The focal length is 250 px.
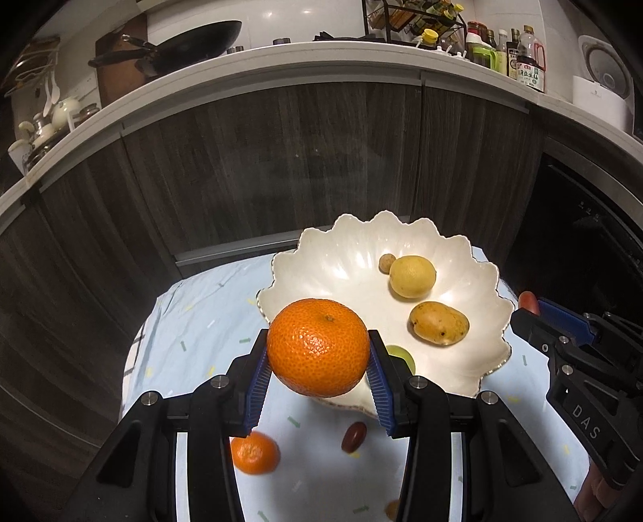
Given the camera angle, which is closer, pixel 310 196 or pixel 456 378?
pixel 456 378

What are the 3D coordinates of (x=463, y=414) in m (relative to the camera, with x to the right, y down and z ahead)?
(0.046, 0.045, 0.059)

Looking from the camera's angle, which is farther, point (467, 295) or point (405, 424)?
point (467, 295)

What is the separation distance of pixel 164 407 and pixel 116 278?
698mm

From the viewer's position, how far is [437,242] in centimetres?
32.2

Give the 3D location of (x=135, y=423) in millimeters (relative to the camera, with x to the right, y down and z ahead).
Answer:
(-53, 44, 47)

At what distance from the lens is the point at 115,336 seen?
63.1 cm

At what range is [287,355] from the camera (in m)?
0.090

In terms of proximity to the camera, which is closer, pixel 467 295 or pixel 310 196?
pixel 467 295

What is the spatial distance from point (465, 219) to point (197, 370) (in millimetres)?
692

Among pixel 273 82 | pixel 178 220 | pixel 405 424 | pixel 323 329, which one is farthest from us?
pixel 178 220

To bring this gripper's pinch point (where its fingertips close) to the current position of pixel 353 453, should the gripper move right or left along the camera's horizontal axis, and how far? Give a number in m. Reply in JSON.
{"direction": "right", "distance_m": 0.034}

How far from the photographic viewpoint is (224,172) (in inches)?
16.52

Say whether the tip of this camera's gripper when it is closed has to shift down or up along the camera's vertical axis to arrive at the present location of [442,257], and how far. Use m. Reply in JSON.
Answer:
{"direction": "up", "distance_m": 0.056}

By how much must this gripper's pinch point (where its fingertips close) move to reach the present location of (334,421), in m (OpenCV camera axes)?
(0.017, 0.113, 0.085)

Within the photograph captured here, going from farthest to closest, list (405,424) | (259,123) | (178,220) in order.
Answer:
(178,220) → (259,123) → (405,424)

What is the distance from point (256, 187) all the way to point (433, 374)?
0.432 metres

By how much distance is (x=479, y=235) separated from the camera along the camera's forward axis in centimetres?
62.9

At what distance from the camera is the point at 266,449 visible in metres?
0.173

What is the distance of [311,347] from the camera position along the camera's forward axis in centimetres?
9.0

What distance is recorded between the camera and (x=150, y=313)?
2.099 feet

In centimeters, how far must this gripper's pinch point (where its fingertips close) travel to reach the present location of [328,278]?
20.8

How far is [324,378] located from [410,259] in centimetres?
23.4

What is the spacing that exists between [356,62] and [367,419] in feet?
1.684

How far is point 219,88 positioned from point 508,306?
524mm

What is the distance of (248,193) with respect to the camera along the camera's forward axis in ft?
1.506

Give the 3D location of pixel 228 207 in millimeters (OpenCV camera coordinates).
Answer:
(-183, -134, 472)
